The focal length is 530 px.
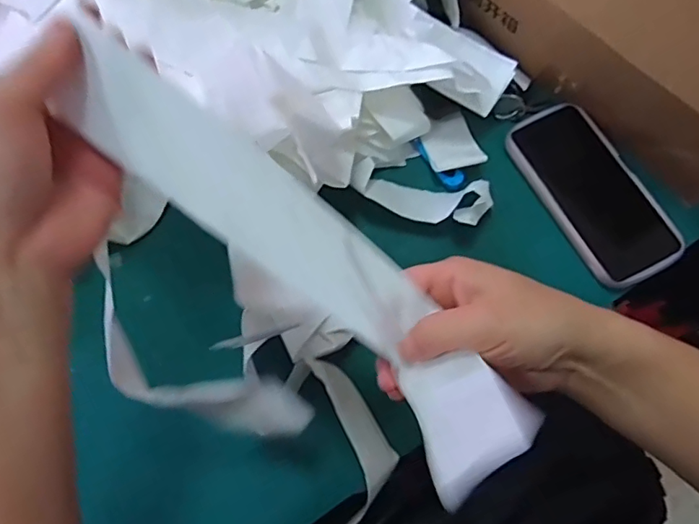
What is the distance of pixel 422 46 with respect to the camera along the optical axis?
0.459 meters

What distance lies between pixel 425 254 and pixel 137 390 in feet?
0.909

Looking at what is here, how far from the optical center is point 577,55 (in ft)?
1.517

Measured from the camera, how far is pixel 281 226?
0.832 feet

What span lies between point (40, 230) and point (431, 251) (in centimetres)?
33.6

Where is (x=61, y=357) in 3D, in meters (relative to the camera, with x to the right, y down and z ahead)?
(-0.126, 0.042, 0.222)

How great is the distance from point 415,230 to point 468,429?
26.4 centimetres

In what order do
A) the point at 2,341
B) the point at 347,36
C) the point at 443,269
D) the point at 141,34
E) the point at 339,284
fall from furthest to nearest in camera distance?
1. the point at 347,36
2. the point at 141,34
3. the point at 443,269
4. the point at 339,284
5. the point at 2,341

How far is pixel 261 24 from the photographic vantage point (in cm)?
43.8

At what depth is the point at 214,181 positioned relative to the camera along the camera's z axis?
0.797 feet

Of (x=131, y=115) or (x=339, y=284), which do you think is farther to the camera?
(x=339, y=284)

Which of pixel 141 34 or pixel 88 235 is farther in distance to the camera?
pixel 141 34

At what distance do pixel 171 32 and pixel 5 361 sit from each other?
300 mm

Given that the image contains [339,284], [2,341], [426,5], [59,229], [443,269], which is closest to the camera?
[2,341]

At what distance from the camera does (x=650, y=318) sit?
0.928 meters

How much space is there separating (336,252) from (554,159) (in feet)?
1.342

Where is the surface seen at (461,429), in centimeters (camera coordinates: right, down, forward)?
(4.9, 7.4, 23.5)

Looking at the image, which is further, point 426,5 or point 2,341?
point 426,5

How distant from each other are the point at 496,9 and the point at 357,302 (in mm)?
367

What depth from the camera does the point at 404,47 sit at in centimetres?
45.8

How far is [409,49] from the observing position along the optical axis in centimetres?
45.7

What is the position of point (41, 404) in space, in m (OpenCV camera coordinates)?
(-0.129, 0.060, 0.213)

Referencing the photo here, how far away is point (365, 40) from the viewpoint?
0.454 meters
